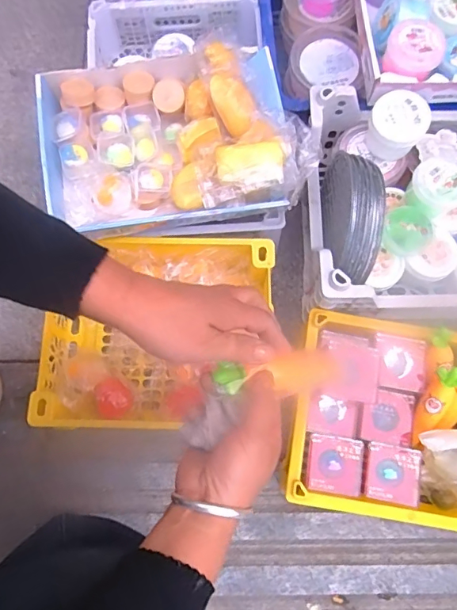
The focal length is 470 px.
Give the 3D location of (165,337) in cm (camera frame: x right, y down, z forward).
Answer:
(-4.1, 2.1, 31.0)

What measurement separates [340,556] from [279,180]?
0.47 metres

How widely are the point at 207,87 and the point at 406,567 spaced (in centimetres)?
66.4

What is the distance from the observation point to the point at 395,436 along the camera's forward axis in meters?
0.59

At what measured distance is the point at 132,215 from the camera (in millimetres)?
580

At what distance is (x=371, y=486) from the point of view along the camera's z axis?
0.57 meters

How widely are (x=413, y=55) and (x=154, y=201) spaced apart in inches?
14.21

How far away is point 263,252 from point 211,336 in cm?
30.8

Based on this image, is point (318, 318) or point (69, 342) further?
point (69, 342)

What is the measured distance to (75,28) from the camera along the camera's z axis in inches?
32.04

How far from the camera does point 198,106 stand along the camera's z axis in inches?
24.39

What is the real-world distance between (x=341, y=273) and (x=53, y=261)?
320 mm

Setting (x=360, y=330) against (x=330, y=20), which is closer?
(x=360, y=330)

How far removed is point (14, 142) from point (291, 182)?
1.603 ft

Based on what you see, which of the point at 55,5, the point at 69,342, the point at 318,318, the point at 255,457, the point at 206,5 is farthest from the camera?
the point at 55,5

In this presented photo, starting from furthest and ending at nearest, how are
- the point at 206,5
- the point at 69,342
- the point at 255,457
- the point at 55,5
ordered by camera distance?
the point at 55,5 > the point at 206,5 > the point at 69,342 > the point at 255,457

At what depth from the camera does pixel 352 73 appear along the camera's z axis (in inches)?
25.75

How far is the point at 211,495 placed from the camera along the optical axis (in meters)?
0.34

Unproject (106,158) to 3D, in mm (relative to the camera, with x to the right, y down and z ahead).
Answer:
(-154, -185, 587)

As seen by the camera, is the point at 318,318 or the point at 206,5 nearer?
the point at 318,318

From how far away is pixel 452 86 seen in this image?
59.2 centimetres

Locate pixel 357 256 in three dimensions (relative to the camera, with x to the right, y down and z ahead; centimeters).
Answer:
(14.5, -5.5, 52.8)

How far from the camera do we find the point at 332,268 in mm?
536
